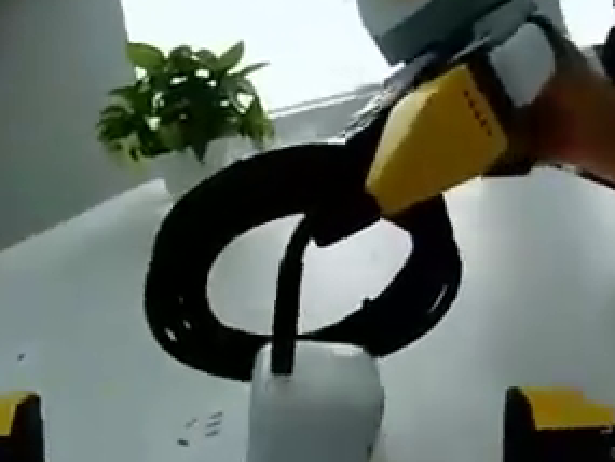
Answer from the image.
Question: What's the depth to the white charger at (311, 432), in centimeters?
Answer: 12 centimeters.

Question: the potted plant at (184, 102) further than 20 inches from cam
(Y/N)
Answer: Y.

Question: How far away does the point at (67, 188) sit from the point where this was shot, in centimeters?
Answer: 232 centimeters.

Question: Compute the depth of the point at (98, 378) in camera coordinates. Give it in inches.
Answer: 12 inches.

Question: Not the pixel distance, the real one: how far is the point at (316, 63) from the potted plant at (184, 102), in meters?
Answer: 1.57 meters.

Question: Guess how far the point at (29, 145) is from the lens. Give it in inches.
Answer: 89 inches.

